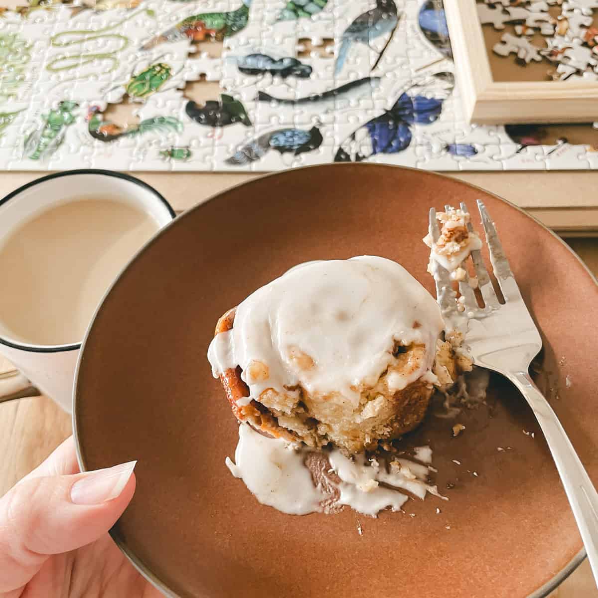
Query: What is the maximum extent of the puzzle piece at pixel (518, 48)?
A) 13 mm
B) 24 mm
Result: B) 24 mm
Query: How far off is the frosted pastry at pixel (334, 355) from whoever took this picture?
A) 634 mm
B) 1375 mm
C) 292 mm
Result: C) 292 mm
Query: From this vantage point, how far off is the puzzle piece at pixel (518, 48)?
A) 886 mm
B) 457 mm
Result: B) 457 mm
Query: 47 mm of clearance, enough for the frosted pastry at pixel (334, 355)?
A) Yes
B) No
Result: B) No
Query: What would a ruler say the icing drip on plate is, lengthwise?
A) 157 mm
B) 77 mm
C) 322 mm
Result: B) 77 mm
